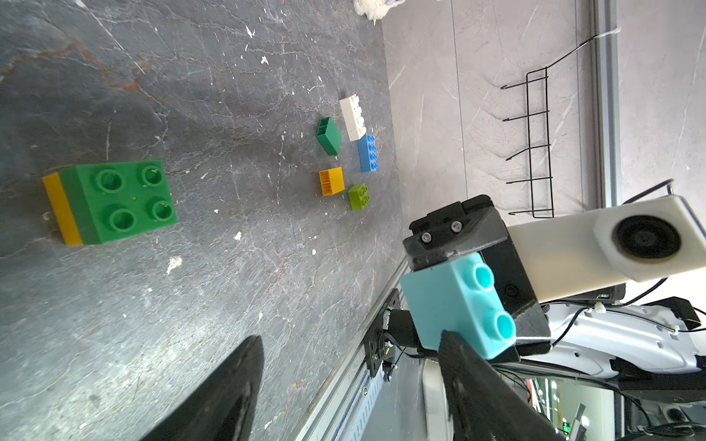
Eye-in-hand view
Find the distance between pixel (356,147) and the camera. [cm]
Close to 45.1cm.
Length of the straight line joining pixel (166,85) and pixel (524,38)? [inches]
Just about 29.4in.
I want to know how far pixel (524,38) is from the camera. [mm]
I'd estimate 588mm.
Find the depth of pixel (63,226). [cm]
It's roughly 11.6cm from the lens.
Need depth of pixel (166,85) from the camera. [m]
Its depth is about 0.165m.
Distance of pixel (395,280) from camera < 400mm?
no
